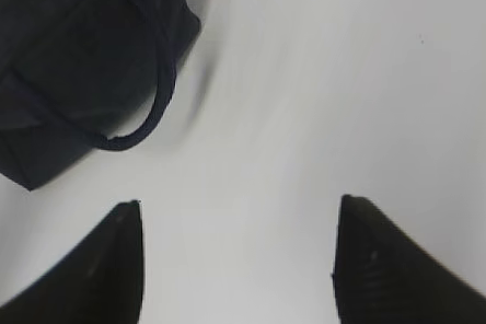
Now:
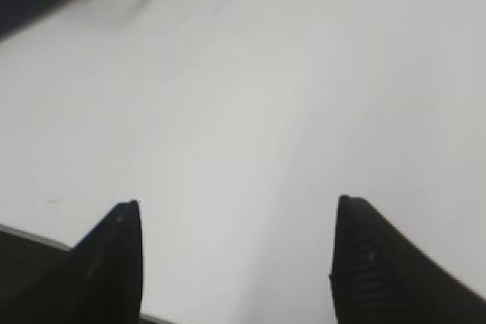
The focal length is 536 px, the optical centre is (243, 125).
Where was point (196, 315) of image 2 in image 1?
out of view
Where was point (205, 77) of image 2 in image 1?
[246, 205]
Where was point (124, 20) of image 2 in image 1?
[174, 142]
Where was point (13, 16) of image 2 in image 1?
[81, 149]
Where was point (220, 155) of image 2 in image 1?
[260, 287]
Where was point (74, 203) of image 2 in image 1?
out of view
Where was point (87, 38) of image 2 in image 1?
[144, 163]
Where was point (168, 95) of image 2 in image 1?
[215, 224]
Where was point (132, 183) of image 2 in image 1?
[190, 313]
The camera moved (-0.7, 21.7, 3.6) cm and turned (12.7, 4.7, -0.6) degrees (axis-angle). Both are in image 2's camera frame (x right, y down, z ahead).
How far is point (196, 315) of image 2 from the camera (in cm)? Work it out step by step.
Match in image 1: out of view, so can't triangulate
Depth: about 32.7 cm
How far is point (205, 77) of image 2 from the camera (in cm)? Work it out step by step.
Match in image 1: (246, 205)
Lens distortion: small
With the camera's turn undone = (246, 205) rotated by (-12.7, -4.7, 0.6) degrees = (199, 333)
Parallax in y = 333 - 77 = 256 px
Pixels from centre = 333 - 125 = 208 px
Depth = (focal length * move down - pixels from centre * move ahead) / parallax = (536 * 21.7 - 208 * 3.6) / 256 = (11631.2 - 748.8) / 256 = 10882.4 / 256 = 42.5 cm
